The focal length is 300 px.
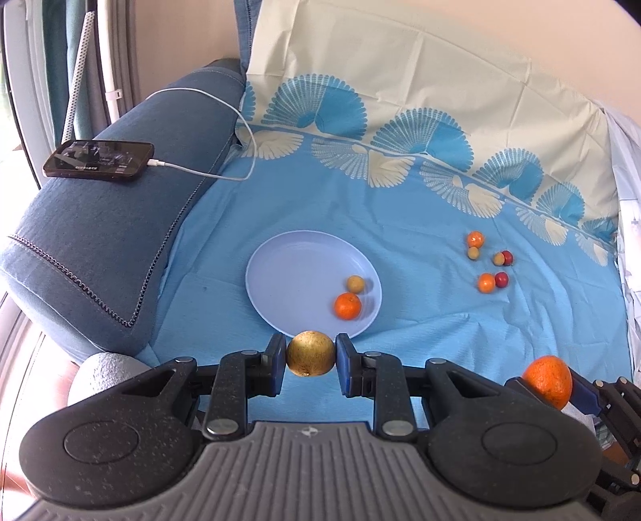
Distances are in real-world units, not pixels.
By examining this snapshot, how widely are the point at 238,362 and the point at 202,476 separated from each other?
0.170 ft

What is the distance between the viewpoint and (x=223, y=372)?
8.6cm

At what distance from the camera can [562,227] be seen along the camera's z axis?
2.299 ft

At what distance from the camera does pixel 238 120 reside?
2.034ft

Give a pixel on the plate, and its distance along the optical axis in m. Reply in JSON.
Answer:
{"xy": [289, 280], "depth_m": 0.425}

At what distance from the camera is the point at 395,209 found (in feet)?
1.92

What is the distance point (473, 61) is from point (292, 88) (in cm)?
46.0

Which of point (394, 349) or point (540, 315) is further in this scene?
point (540, 315)

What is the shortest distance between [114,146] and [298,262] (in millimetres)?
317

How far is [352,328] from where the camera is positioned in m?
0.39

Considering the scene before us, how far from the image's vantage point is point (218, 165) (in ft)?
1.85

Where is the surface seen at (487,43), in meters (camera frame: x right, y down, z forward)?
(0.434, -0.559, 0.484)

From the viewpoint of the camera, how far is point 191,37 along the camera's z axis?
2.179 feet

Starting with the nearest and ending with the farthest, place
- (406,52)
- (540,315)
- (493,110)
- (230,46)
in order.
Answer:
(540,315)
(406,52)
(493,110)
(230,46)

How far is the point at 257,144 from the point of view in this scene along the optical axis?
25.63 inches

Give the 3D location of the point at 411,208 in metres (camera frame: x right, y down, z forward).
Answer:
(0.208, -0.127, 0.599)

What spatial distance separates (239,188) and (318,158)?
217 mm

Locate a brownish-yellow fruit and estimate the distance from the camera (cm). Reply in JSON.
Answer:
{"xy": [311, 353], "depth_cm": 13.1}

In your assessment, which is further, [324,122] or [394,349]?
[324,122]
